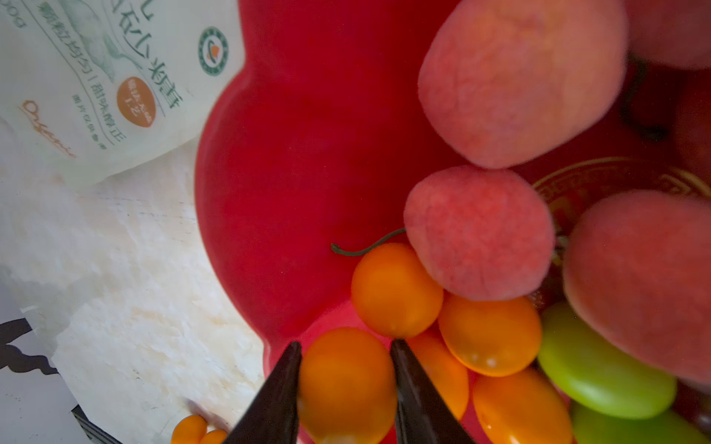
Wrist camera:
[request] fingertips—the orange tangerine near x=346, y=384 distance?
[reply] 2.4 cm
